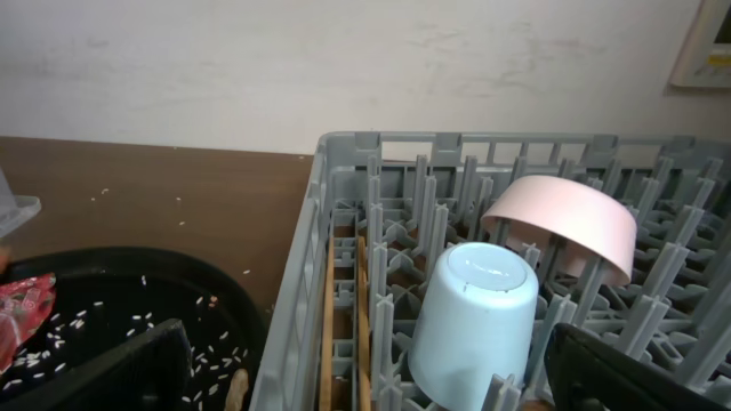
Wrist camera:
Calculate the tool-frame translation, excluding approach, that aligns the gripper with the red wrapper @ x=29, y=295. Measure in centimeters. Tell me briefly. Go 29.9 cm left and 13.9 cm down.
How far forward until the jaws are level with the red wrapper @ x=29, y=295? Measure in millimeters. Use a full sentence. Ignoring sideways offset, the red wrapper @ x=29, y=295 is ahead of the fingertips along the gripper's pointing direction by 191 mm.
